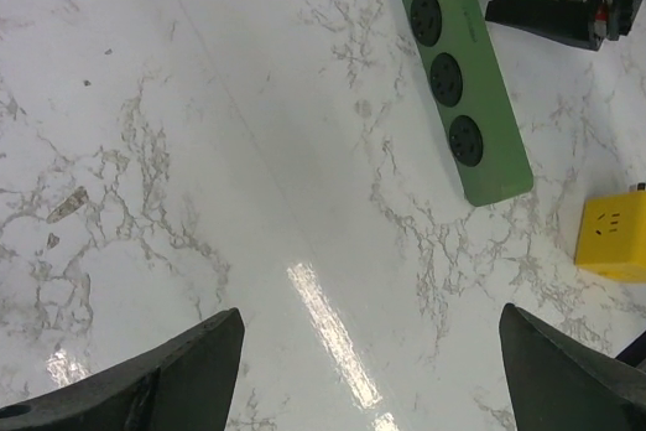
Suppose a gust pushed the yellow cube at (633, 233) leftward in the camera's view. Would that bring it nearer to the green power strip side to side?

yes

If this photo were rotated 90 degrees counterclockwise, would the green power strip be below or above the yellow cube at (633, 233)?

below

